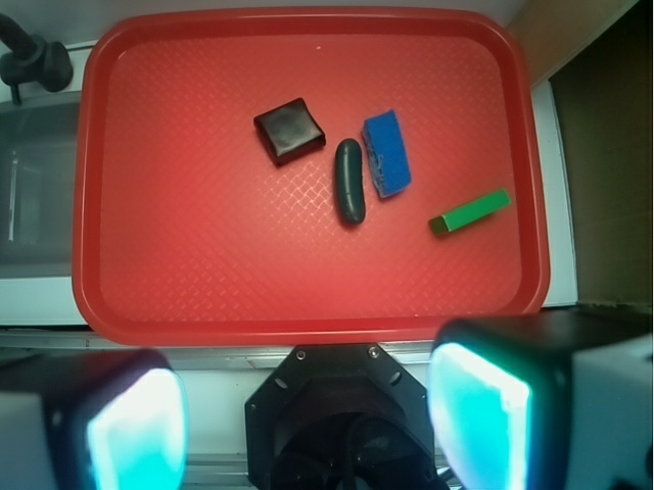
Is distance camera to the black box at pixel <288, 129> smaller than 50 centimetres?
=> Yes.
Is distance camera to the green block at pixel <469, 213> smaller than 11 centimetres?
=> No.
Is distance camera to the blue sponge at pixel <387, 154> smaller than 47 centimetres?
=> Yes.
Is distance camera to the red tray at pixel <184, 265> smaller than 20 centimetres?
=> No.
